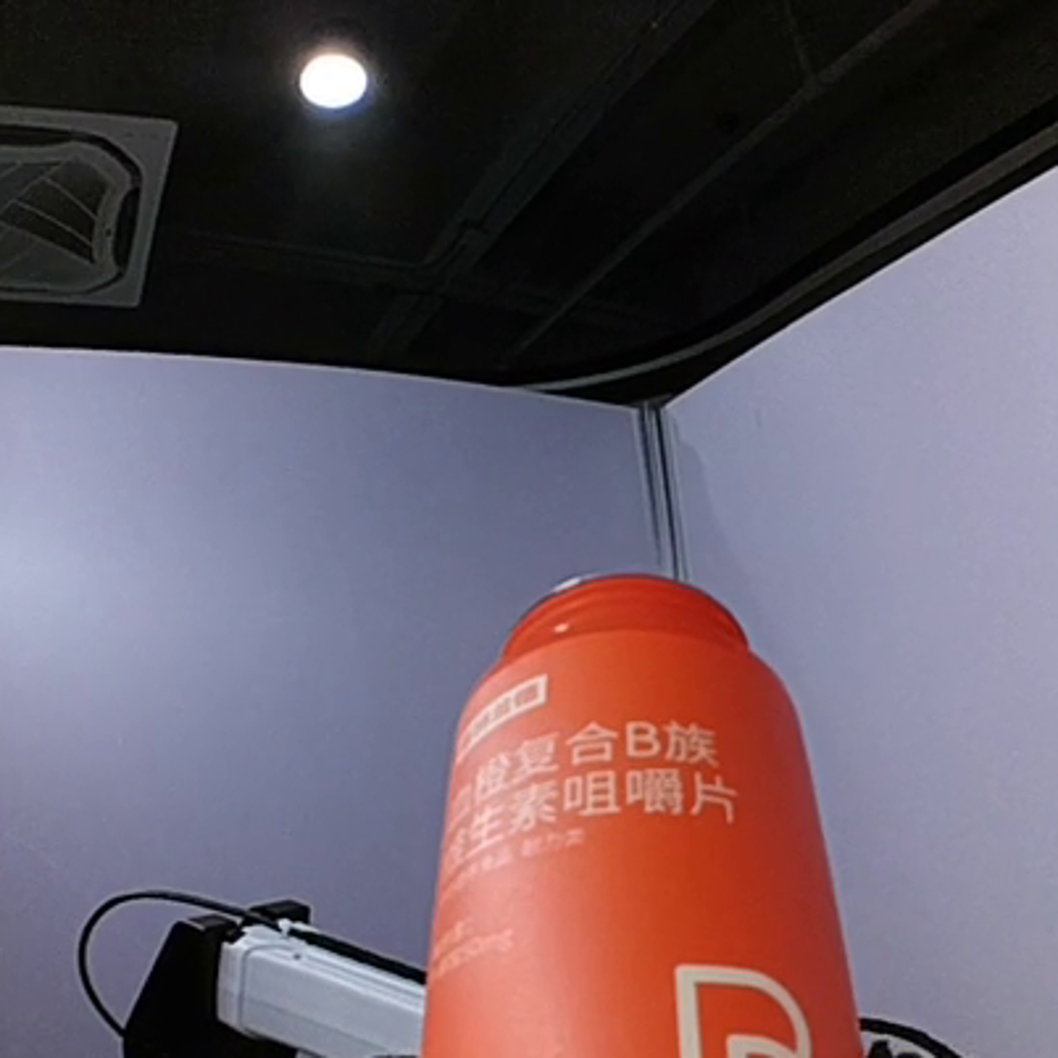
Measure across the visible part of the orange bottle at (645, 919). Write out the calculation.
Real size ≈ 4.5 cm
Edges: (435, 919), (838, 919)
Size in the image = 838 - 435 = 403 px
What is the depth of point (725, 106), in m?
2.22
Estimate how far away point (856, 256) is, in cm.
258.2
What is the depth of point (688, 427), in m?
1.13
